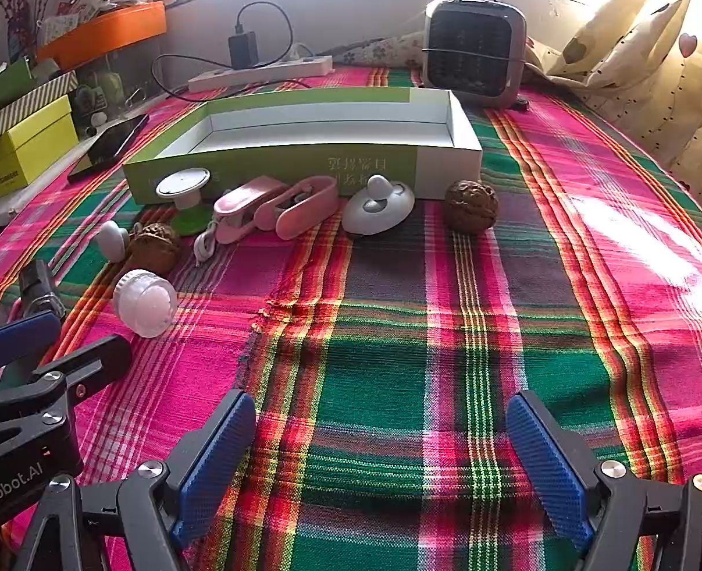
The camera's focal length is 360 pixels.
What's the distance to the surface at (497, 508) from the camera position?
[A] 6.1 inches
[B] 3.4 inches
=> [B] 3.4 inches
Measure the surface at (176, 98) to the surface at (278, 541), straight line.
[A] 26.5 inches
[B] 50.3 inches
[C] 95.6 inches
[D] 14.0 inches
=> [A] 26.5 inches
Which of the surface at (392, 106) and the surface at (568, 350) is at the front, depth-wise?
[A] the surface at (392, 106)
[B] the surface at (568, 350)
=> [B] the surface at (568, 350)
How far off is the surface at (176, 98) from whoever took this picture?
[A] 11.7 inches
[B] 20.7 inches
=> [B] 20.7 inches
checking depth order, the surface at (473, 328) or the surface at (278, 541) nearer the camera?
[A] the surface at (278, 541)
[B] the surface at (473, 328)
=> [A] the surface at (278, 541)
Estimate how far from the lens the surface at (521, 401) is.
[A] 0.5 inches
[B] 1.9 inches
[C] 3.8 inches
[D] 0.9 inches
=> [C] 3.8 inches
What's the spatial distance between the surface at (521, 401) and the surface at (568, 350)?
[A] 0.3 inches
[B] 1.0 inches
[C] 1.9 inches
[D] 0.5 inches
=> [C] 1.9 inches
